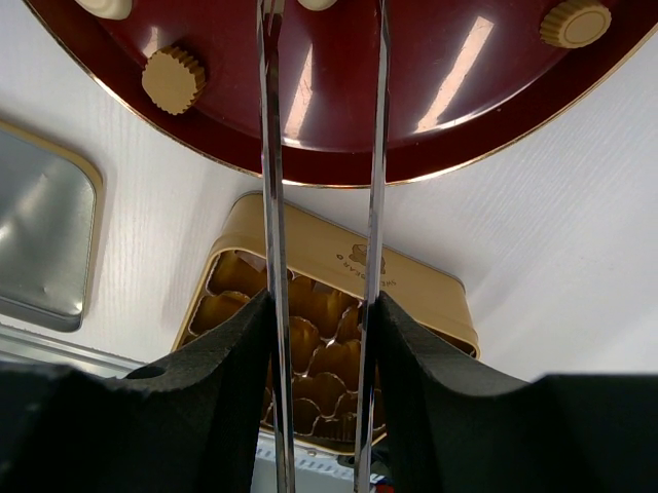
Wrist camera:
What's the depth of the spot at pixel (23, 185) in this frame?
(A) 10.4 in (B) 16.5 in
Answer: (A) 10.4 in
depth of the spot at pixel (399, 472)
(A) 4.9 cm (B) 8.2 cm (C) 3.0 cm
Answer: (B) 8.2 cm
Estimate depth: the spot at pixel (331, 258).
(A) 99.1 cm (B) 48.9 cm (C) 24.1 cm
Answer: (C) 24.1 cm
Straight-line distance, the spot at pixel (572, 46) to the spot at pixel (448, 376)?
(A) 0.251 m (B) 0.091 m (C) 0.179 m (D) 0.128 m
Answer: (C) 0.179 m
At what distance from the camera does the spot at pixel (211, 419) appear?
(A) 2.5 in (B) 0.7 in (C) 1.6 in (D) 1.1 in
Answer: (A) 2.5 in
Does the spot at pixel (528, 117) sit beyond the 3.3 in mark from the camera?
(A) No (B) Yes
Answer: (B) Yes
